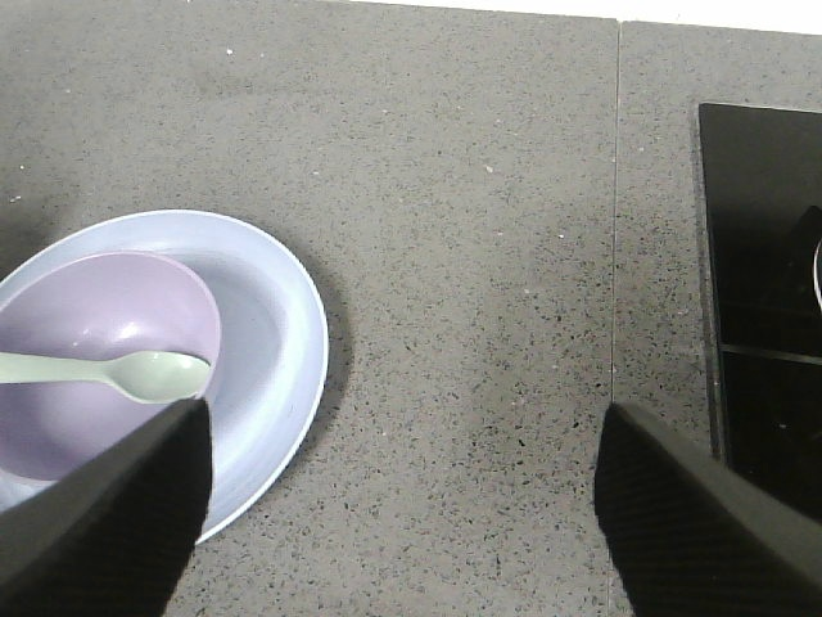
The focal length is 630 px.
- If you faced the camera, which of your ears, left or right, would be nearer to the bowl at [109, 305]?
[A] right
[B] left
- [A] right
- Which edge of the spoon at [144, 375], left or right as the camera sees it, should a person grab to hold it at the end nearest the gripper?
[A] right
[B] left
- [A] right
